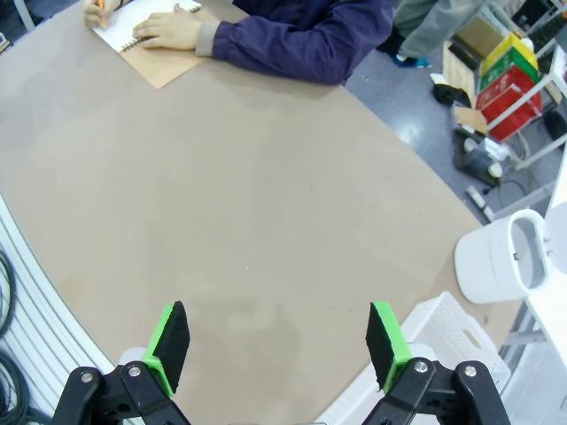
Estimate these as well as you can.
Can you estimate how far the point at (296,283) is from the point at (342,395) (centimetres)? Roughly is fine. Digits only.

18

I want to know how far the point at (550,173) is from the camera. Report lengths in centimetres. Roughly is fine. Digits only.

190

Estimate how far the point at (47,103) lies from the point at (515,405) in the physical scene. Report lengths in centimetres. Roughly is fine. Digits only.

213

